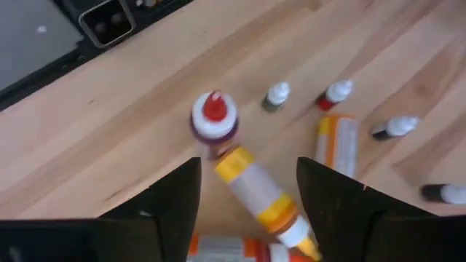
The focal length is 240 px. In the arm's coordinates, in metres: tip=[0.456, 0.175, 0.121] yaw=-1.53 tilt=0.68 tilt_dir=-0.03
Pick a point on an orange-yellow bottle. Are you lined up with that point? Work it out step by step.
Orange-yellow bottle: pixel (256, 188)
Going straight down, the gripper lands at: (239, 188)
Gap right in the picture ≈ 0.014 m
Gap up in the picture ≈ 0.000 m
Picture right, in the arm's axes = (cos(yaw), sin(yaw)) = (cos(-1.53), sin(-1.53)) = (0.041, -0.999)
Picture up, in the arm's axes = (-sin(yaw), cos(yaw)) = (0.999, 0.041)
Move = gap right * picture right + gap up * picture up = 0.014 * (0.041, -0.999) + 0.000 * (0.999, 0.041) = (0.001, -0.014) m
Target = tip + move = (0.456, 0.175) + (0.001, -0.014) = (0.457, 0.161) m
Length of the move = sqrt(0.001^2 + (-0.014)^2) = 0.014 m
Lined up (within 0.02 m)? 0.014 < 0.02, so yes
